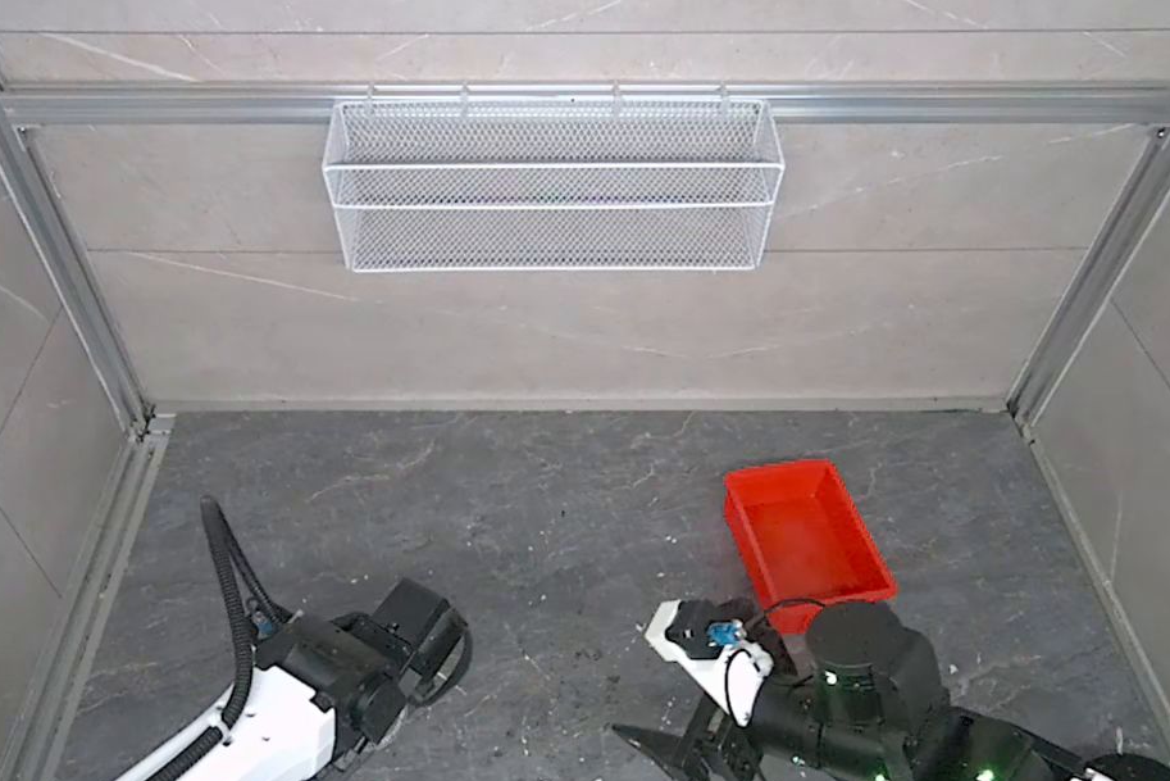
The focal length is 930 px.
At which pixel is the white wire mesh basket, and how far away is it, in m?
(667, 187), 0.912 m
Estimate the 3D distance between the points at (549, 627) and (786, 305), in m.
0.49
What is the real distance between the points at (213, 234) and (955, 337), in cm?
91.9
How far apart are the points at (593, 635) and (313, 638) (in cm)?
47.5
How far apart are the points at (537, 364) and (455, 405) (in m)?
0.12
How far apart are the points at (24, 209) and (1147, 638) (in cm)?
133.5
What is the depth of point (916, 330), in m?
1.18
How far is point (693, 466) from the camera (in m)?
1.18
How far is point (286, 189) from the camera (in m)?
1.03
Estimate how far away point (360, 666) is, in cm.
57.9
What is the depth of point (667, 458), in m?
1.19
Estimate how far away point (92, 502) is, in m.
1.20
